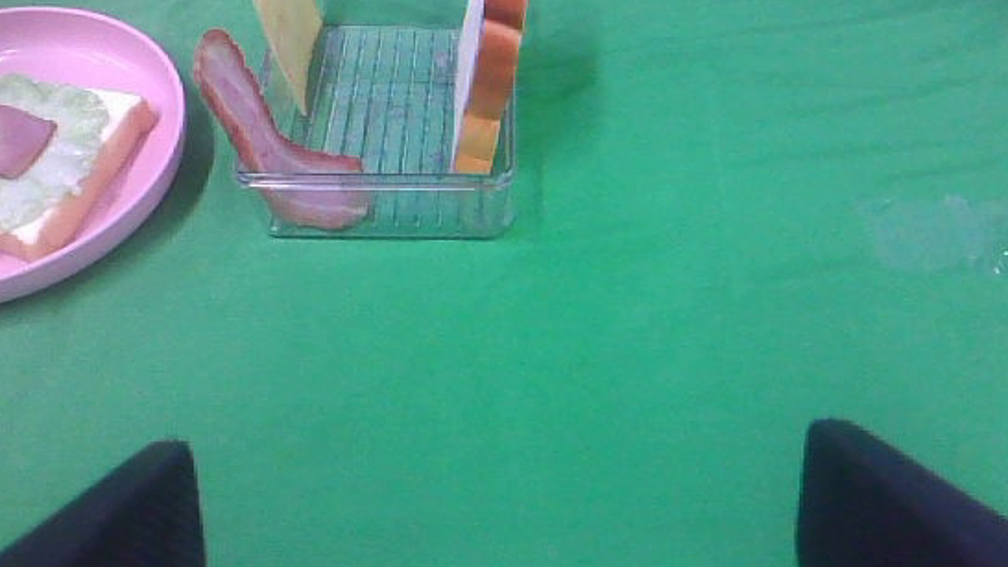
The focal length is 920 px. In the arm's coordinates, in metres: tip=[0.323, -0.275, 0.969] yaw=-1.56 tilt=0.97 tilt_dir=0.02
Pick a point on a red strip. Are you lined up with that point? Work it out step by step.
Red strip: at (250, 113)
Where the gripper would land if lowered straight down: below the picture
Error right in the picture ≈ -0.110 m
Error up in the picture ≈ 0.263 m
Picture right, in the arm's axes = (cos(yaw), sin(yaw)) = (cos(-1.56), sin(-1.56)) = (0.011, -1.000)
Picture up, in the arm's axes = (-sin(yaw), cos(yaw)) = (1.000, 0.011)
Move = error right · picture right + error up · picture up = -0.110 · (0.011, -1.000) + 0.263 · (1.000, 0.011) = (0.262, 0.113) m
Target = tip + move = (0.323, -0.275) + (0.262, 0.113) = (0.585, -0.162) m
Length of the move = √(0.262² + 0.113²) = 0.285 m
Lined up (within 0.02 m)? 0.285 ≥ 0.02, so no
